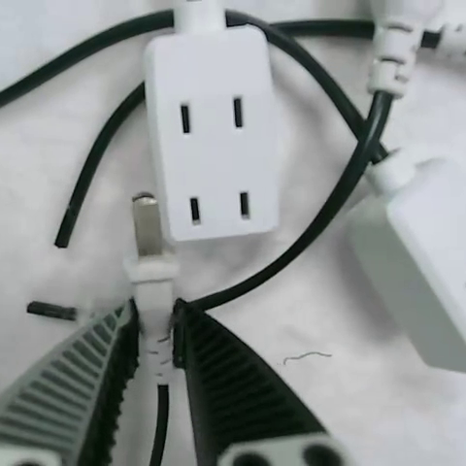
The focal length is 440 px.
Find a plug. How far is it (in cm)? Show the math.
Location: (208, 75)
Endpoints: (149, 123), (274, 113)
Apparent size = √((274 − 149)² + (123 − 113)²) = 125 px
True size ≈ 2.9 cm
Depth = focal length × true size ÷ apparent size = 440 × 2.9 ÷ 125 = 10.2 cm
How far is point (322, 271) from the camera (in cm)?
12.8
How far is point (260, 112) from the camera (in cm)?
10.0
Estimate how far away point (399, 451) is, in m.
0.139
